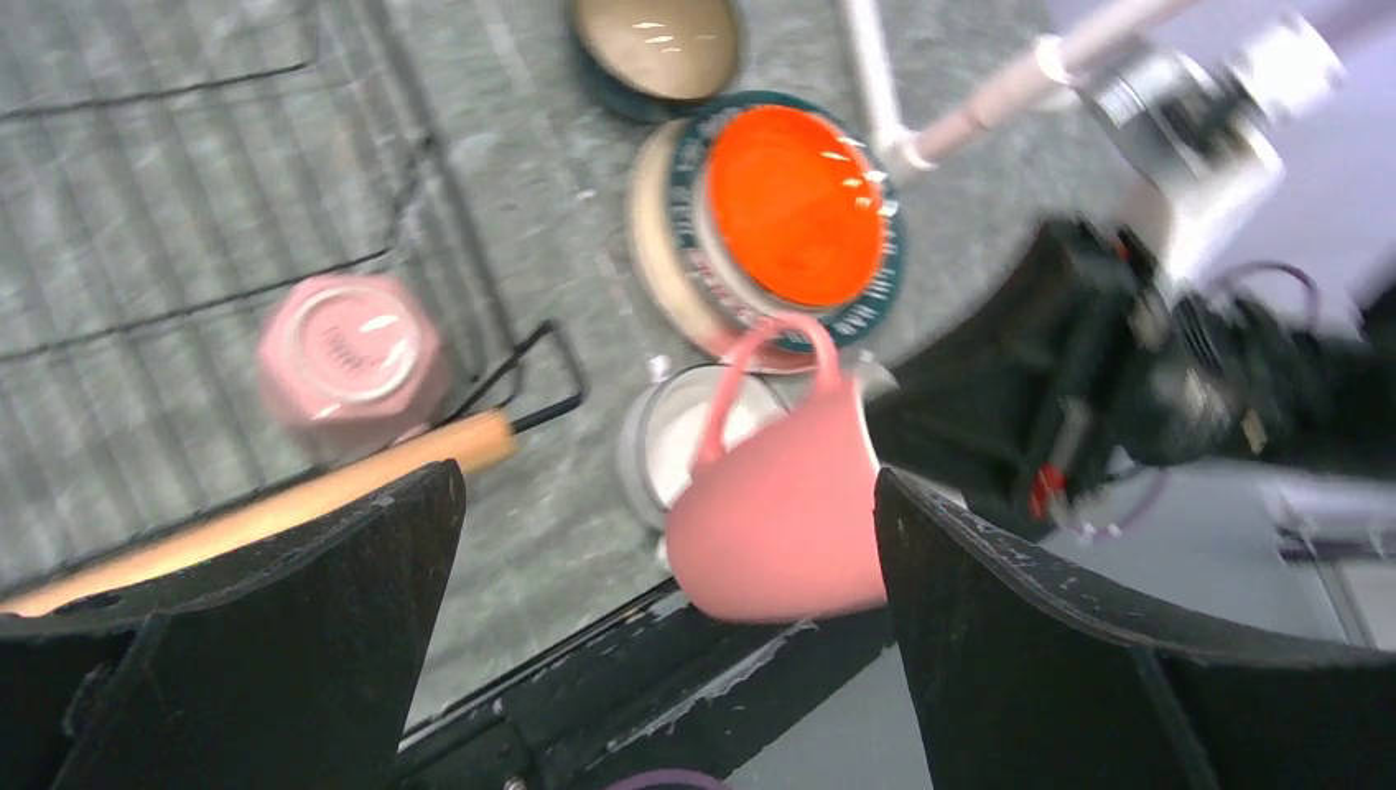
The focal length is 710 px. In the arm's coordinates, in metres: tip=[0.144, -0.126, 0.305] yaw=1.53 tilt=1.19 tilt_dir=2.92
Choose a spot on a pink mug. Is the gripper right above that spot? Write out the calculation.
Pink mug: at (767, 530)
Spot straight below the gripper: (464, 547)
Gap right in the image: about 0.077 m
Gap up in the image: about 0.000 m
Image right, in the arm's axes = (cos(yaw), sin(yaw)) = (cos(1.53), sin(1.53)) = (0.041, 0.999)
Image up, in the arm's axes = (-sin(yaw), cos(yaw)) = (-0.999, 0.041)
Move = gap right * image right + gap up * image up = 0.077 * (0.041, 0.999) + 0.000 * (-0.999, 0.041) = (0.003, 0.077) m
New position = tip + move = (0.144, -0.126) + (0.003, 0.077) = (0.147, -0.049) m
Distance to move = sqrt(0.003^2 + 0.077^2) = 0.077 m
Lined up (within 0.02 m)? 0.077 >= 0.02, so no
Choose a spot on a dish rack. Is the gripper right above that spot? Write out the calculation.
Dish rack: at (224, 168)
Spot straight below the gripper: (464, 547)
Gap right in the image: about -0.150 m
Gap up in the image: about 0.200 m
Image right, in the arm's axes = (cos(yaw), sin(yaw)) = (cos(1.53), sin(1.53)) = (0.041, 0.999)
Image up, in the arm's axes = (-sin(yaw), cos(yaw)) = (-0.999, 0.041)
Move = gap right * image right + gap up * image up = -0.150 * (0.041, 0.999) + 0.200 * (-0.999, 0.041) = (-0.206, -0.142) m
New position = tip + move = (0.144, -0.126) + (-0.206, -0.142) = (-0.062, -0.268) m
Distance to move = sqrt((-0.206)^2 + (-0.142)^2) = 0.250 m
Lined up (within 0.02 m)? 0.250 >= 0.02, so no
